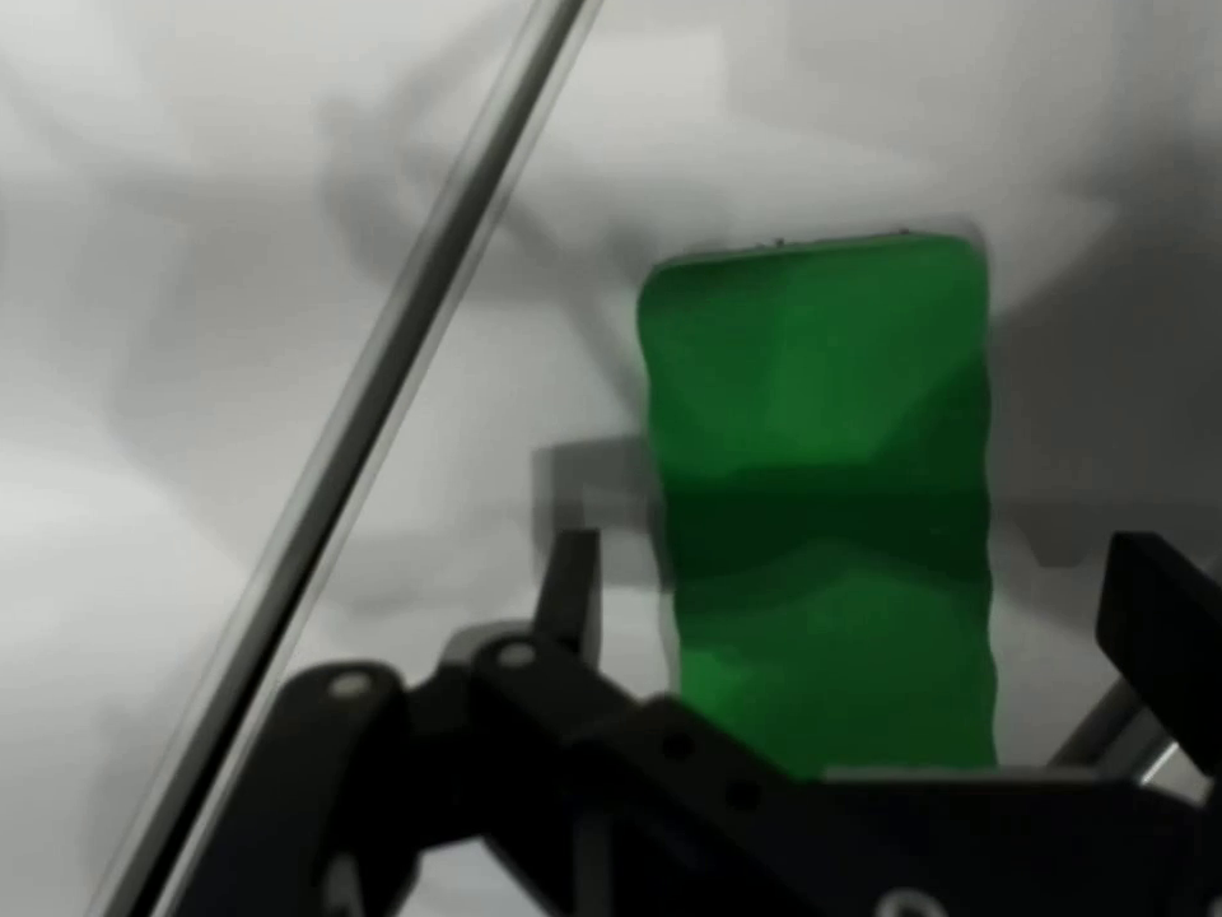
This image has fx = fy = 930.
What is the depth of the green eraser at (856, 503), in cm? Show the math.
Physical size ≈ 5.7 cm
Opposite edges: (660, 511), (988, 498)
Apparent size = √((988 − 660)² + (511 − 498)²) = 328 px
Depth = focal length × physical size / apparent size = 930 × 5.7 / 328 = 16.2 cm
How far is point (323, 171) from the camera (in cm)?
16.6
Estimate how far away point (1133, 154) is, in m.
0.161
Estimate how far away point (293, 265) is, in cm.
17.1
